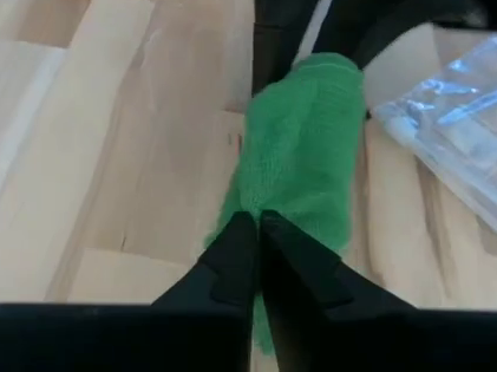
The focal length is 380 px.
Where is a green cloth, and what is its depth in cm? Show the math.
Location: (305, 116)
Opposite edges: (245, 137), (355, 156)
Apparent span = sqrt((355 - 245)^2 + (156 - 137)^2) = 112 px
Actual span ≈ 4.0 cm
Depth = focal length * actual span / apparent span = 380 * 4.0 / 112 = 13.6 cm
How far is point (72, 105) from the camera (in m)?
0.19
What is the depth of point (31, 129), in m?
0.18
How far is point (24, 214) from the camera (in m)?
0.16
